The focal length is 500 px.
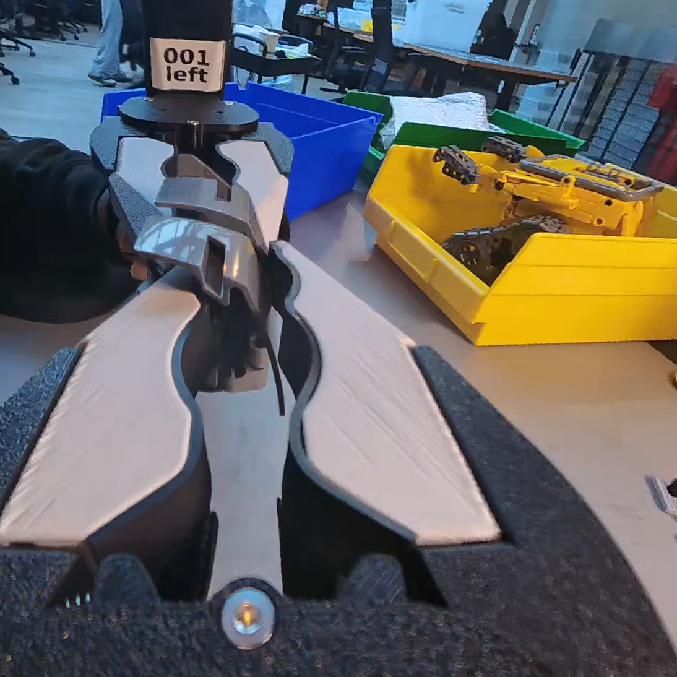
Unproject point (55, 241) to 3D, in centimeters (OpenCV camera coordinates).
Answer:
(-19.6, -6.8, 30.9)

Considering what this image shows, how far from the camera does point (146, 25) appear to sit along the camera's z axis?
222 mm

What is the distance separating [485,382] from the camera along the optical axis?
38.0 centimetres

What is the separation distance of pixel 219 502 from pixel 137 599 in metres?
0.194

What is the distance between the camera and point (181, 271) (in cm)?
11.1

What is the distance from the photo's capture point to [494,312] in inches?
15.39

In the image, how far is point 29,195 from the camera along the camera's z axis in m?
0.294

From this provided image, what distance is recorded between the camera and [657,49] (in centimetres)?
467.0

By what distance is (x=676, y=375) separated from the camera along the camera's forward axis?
1.451 ft

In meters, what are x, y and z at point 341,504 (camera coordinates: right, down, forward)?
(-0.001, 0.022, 0.071)

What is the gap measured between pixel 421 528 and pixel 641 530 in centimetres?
28.0

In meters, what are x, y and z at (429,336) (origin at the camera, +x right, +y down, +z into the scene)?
(0.066, -0.005, 0.413)

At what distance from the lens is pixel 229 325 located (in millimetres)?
129

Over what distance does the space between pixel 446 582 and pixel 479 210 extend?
551 mm

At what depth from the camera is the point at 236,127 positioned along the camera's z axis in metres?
0.235
